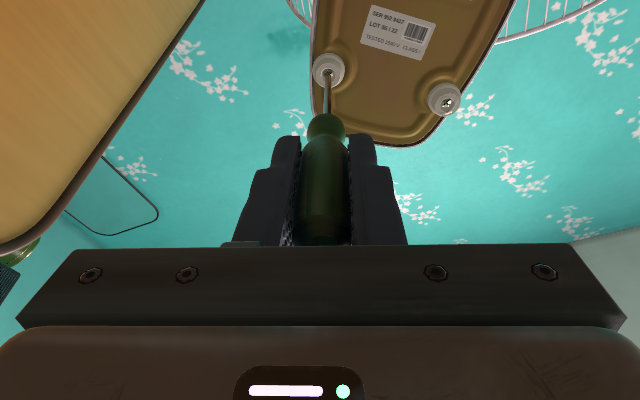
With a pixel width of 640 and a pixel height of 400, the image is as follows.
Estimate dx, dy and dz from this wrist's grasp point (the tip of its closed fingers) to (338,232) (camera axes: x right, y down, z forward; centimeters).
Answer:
(0.4, 3.1, -4.7)

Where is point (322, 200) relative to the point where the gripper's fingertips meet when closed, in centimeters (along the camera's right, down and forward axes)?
(-0.2, 2.1, -4.3)

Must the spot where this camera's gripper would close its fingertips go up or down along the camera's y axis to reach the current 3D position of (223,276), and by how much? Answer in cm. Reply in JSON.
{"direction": "down", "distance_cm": 3.6}

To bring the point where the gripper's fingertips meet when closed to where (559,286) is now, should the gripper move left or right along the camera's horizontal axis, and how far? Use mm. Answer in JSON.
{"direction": "right", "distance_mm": 42}

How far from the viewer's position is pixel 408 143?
0.297 metres

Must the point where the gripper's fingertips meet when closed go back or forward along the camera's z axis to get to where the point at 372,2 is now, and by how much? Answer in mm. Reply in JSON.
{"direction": "forward", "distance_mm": 72}

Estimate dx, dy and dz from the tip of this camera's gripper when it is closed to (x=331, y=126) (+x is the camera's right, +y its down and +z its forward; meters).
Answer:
(0.003, -0.014, 0.007)

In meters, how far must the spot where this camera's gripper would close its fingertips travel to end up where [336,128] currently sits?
0.016

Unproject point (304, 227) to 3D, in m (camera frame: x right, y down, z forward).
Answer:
(-0.005, 0.009, 0.116)

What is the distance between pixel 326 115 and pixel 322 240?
8.0 centimetres

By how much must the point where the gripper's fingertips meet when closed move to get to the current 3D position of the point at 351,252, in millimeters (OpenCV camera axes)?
(4, 32, -86)

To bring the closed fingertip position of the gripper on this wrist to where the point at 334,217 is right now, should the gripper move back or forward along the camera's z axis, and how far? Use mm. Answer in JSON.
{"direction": "back", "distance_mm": 47}

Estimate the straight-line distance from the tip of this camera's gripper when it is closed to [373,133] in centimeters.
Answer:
14.1

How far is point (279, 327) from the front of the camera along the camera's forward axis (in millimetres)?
63

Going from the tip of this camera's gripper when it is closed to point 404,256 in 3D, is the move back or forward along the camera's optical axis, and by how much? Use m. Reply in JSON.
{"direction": "back", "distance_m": 0.088}

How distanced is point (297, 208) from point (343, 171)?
0.027m

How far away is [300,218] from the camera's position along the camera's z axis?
11.8 cm

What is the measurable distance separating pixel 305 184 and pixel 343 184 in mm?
14

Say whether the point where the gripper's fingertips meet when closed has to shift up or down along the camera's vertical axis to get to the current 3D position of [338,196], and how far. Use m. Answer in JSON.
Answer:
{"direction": "down", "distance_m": 0.020}

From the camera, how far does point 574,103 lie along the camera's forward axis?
57.28 inches
